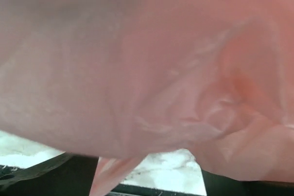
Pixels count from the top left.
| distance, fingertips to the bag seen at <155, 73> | 5.4 centimetres. |
